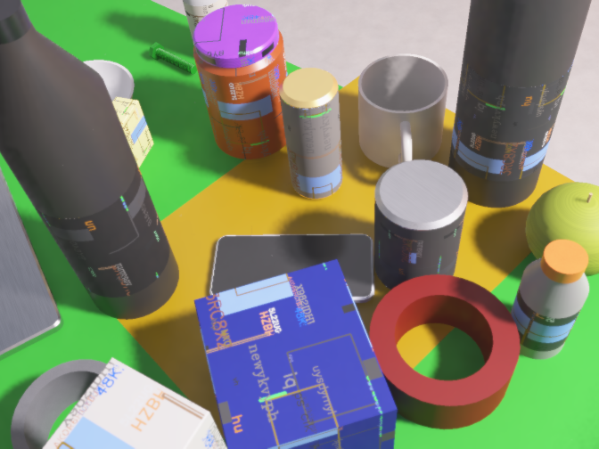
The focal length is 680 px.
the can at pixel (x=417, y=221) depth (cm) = 53.6
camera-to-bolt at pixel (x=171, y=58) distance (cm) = 83.9
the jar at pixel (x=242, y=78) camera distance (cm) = 64.4
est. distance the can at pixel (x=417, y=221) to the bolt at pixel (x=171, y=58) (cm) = 44.4
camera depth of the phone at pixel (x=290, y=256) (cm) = 65.0
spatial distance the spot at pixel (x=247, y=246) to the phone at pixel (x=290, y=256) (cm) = 4.4
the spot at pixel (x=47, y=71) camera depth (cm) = 43.3
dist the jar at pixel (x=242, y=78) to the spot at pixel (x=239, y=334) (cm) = 25.6
